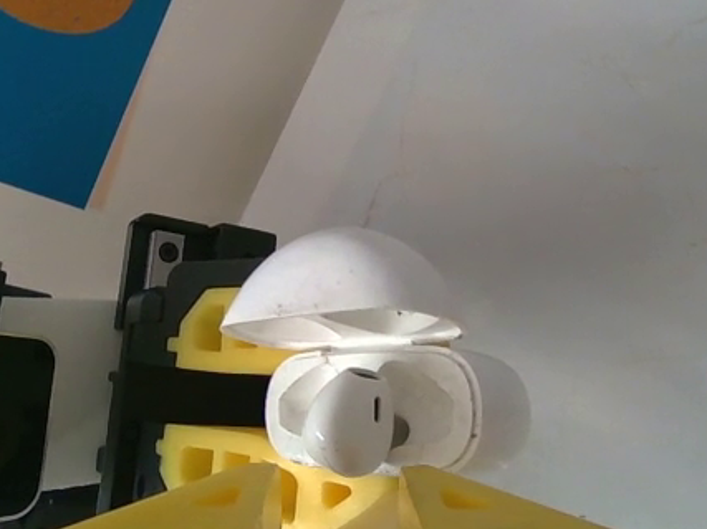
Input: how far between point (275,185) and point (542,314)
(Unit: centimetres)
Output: 33.7
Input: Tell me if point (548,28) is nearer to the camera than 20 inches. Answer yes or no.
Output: yes
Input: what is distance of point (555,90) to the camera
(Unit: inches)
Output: 14.1
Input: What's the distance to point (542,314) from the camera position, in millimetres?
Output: 322
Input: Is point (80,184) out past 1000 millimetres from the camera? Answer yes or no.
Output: no
